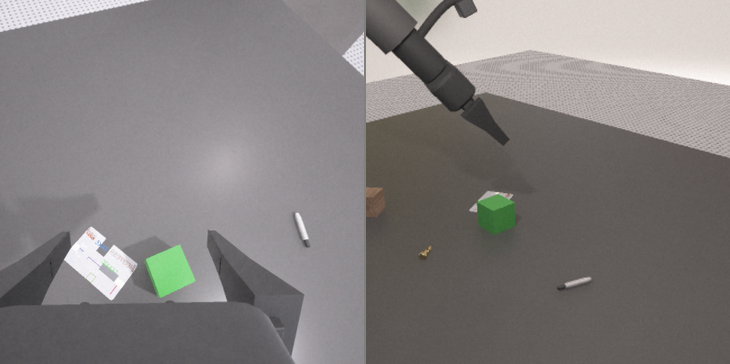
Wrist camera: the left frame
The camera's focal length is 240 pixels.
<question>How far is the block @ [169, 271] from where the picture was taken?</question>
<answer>276 mm</answer>
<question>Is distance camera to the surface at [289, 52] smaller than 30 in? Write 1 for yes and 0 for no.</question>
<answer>1</answer>
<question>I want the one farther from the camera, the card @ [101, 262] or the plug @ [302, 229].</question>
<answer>the plug</answer>
